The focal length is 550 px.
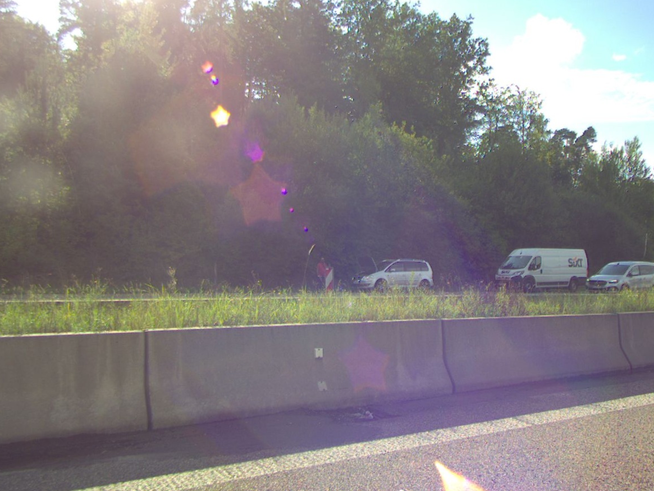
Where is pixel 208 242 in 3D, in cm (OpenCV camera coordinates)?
(-602, -10, 2806)

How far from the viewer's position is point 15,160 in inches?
948

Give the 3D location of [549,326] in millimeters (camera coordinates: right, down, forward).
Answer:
(3097, 1078, 7658)

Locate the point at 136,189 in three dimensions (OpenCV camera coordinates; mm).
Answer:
(-9452, -2650, 27483)

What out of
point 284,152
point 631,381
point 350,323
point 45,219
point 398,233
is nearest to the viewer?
point 350,323

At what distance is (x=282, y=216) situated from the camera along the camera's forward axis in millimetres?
29279

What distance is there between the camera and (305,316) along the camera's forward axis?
19.8ft

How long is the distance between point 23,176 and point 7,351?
76.7 feet

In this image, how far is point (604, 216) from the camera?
1817 inches

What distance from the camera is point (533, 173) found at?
39.9 meters

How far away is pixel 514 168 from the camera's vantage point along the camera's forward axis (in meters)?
38.2

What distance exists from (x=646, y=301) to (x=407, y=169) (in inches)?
933

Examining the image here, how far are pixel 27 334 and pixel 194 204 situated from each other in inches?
969

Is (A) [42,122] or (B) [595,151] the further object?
(B) [595,151]

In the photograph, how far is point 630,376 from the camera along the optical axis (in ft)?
24.1

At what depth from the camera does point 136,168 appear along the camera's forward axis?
26.4 metres

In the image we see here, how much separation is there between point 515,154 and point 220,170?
20.5m

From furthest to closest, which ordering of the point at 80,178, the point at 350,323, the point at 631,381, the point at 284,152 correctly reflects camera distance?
1. the point at 284,152
2. the point at 80,178
3. the point at 631,381
4. the point at 350,323

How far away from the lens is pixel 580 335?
26.1ft

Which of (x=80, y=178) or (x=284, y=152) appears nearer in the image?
(x=80, y=178)

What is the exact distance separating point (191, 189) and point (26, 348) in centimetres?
2438

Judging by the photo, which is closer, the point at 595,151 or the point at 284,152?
the point at 284,152

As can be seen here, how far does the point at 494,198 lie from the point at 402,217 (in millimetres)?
7129
